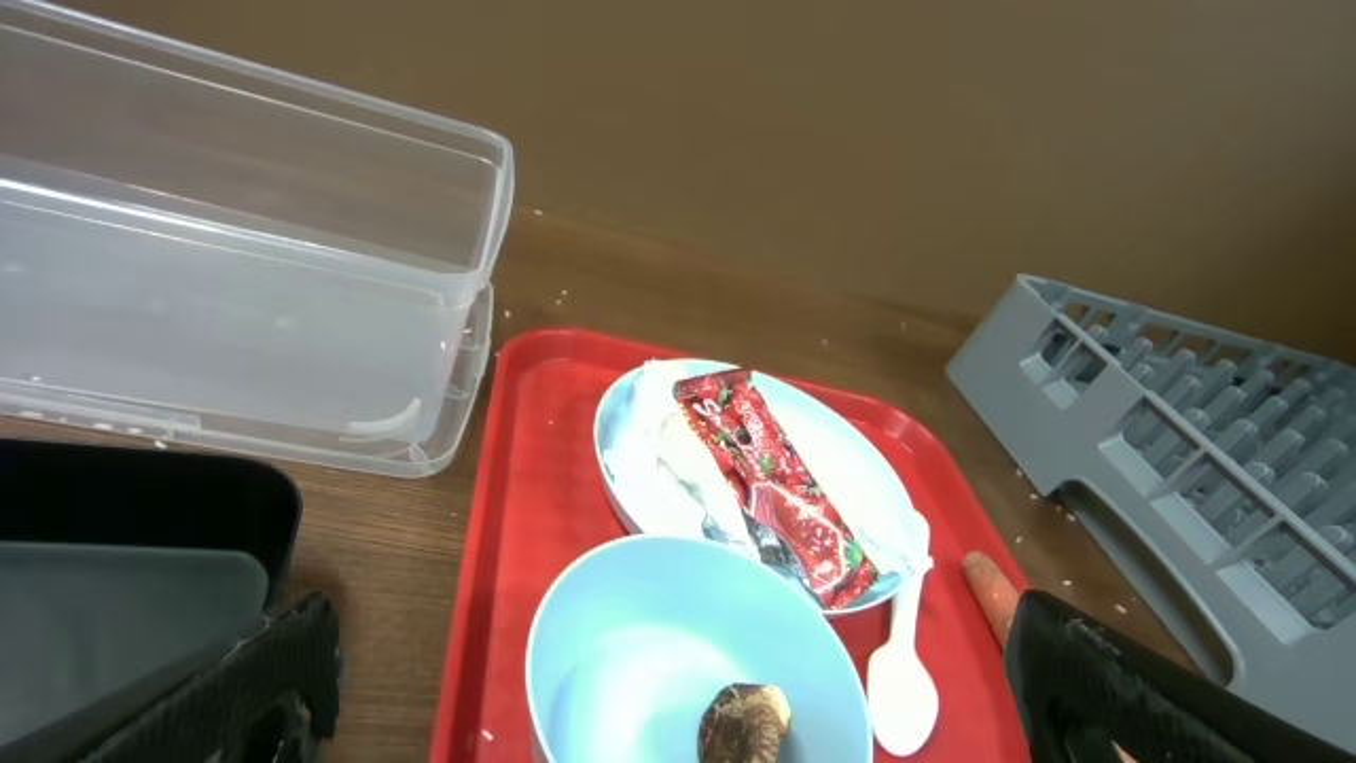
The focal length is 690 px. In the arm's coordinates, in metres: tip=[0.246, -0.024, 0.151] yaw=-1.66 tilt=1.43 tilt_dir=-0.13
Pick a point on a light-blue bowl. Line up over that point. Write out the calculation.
Light-blue bowl: at (670, 622)
Spot straight below the gripper: below the picture
Error right in the picture ≈ 0.050 m
Error up in the picture ≈ 0.120 m
Picture right, in the arm's axes = (cos(yaw), sin(yaw)) = (cos(-1.66), sin(-1.66)) = (-0.089, -0.996)
Picture up, in the arm's axes = (-sin(yaw), cos(yaw)) = (0.996, -0.089)
Move = error right · picture right + error up · picture up = 0.050 · (-0.089, -0.996) + 0.120 · (0.996, -0.089) = (0.115, -0.060) m
Target = tip + move = (0.246, -0.024) + (0.115, -0.060) = (0.361, -0.084) m
Distance to move = √(0.115² + (-0.060)²) = 0.130 m
Lined up before moving (within 0.02 m)? 0.130 ≥ 0.02, so no
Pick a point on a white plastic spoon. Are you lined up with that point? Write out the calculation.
White plastic spoon: at (901, 689)
Spot straight below the gripper: below the picture
Error right in the picture ≈ 0.156 m
Error up in the picture ≈ 0.112 m
Picture right, in the arm's axes = (cos(yaw), sin(yaw)) = (cos(-1.66), sin(-1.66)) = (-0.089, -0.996)
Picture up, in the arm's axes = (-sin(yaw), cos(yaw)) = (0.996, -0.089)
Move = error right · picture right + error up · picture up = 0.156 · (-0.089, -0.996) + 0.112 · (0.996, -0.089) = (0.098, -0.165) m
Target = tip + move = (0.246, -0.024) + (0.098, -0.165) = (0.344, -0.189) m
Distance to move = √(0.098² + (-0.165)²) = 0.192 m
Lined up (within 0.02 m)? 0.192 ≥ 0.02, so no
